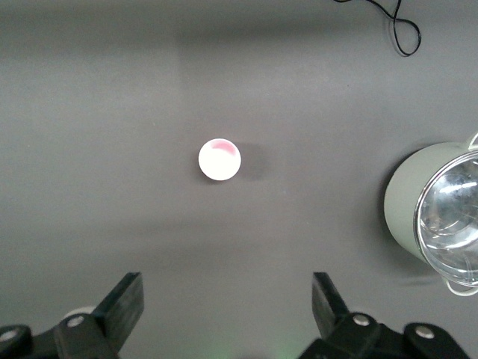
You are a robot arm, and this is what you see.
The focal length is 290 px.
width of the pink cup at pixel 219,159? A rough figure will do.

0.08 m

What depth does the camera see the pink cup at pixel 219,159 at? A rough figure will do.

0.59 m

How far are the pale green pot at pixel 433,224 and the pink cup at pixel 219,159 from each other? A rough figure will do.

0.47 m

